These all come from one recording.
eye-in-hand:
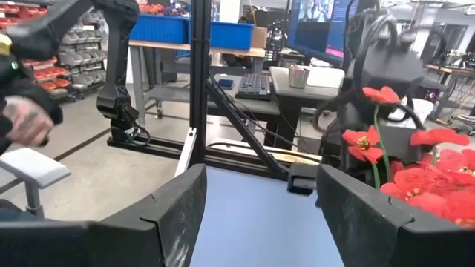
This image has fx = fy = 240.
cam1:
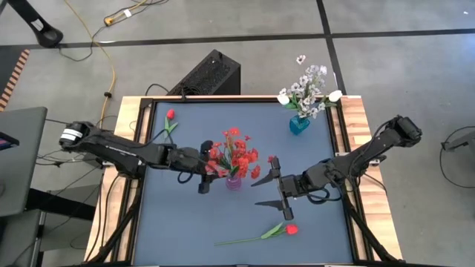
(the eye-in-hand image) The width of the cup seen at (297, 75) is 7.3 cm.
